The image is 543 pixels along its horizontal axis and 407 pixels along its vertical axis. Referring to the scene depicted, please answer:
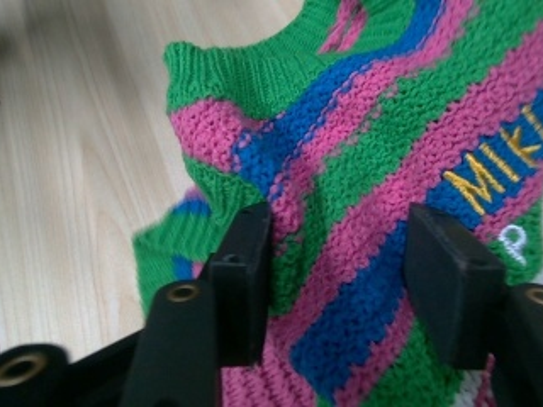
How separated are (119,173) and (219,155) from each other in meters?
0.10

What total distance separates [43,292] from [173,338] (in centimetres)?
15.0

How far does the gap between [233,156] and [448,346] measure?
2.64 inches

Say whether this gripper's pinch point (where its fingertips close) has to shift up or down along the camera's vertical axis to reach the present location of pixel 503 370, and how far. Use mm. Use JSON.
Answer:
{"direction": "down", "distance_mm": 23}

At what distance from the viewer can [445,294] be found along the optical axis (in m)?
0.07

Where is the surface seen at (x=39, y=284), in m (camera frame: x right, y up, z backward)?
(-0.106, -0.037, -0.179)

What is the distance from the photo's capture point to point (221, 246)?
0.08 m

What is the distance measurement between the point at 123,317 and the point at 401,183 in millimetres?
123

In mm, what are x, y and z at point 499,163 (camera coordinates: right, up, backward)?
(57, 10, -86)

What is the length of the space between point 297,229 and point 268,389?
0.04 metres

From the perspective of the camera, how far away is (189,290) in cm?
6.8

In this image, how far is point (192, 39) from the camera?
0.615 ft

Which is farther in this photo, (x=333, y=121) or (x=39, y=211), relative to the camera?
(x=39, y=211)

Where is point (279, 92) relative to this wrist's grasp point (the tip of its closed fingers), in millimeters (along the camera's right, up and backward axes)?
(-16, 44, -13)

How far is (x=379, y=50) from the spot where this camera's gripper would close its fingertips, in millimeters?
58

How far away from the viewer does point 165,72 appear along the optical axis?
0.19 m

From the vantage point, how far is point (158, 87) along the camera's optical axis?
0.613 feet

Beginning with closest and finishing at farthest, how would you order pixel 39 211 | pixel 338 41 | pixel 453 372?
pixel 453 372
pixel 338 41
pixel 39 211

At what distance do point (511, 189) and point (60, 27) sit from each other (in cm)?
26.1

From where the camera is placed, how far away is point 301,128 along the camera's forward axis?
0.368 ft

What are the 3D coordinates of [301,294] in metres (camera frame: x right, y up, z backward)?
(0.008, -0.023, -0.095)

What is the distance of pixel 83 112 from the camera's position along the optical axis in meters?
0.20

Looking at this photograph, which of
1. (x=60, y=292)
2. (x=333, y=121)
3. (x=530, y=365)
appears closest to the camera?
(x=530, y=365)

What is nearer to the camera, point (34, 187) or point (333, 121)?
point (333, 121)

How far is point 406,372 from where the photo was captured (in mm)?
84

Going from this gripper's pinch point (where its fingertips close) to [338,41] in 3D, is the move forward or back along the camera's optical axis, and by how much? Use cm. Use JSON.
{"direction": "forward", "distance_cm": 3.0}
